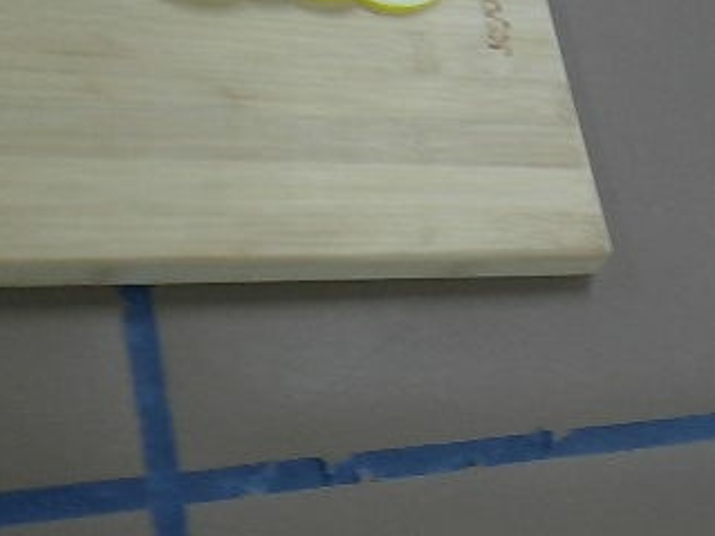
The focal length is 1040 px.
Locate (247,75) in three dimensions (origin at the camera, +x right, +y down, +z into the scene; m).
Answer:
(-0.037, -0.065, 0.373)

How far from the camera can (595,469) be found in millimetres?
355

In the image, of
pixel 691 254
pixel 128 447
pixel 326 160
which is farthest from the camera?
pixel 691 254

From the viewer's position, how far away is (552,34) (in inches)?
16.51

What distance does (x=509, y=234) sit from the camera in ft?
1.221

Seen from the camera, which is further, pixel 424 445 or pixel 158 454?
pixel 424 445

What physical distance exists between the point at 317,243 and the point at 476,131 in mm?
80

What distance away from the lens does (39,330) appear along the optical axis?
0.330 meters

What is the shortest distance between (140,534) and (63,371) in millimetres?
55

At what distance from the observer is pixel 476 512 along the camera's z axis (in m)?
0.337

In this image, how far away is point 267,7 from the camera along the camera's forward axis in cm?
38.8

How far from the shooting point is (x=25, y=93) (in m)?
0.348

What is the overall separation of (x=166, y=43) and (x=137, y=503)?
0.507ft

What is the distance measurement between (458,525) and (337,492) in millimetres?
41

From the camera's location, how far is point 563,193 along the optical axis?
0.386m

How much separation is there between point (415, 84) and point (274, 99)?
0.054 meters

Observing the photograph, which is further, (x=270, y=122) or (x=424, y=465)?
(x=270, y=122)

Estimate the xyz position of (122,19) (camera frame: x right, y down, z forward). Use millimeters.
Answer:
(-77, -82, 370)

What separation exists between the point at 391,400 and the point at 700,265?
146mm

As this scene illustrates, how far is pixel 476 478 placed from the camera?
342 mm

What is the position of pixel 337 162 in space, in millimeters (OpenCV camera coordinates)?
(-6, -36, 367)

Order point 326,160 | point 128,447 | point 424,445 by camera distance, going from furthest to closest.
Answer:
1. point 326,160
2. point 424,445
3. point 128,447

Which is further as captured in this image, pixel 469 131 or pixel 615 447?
pixel 469 131
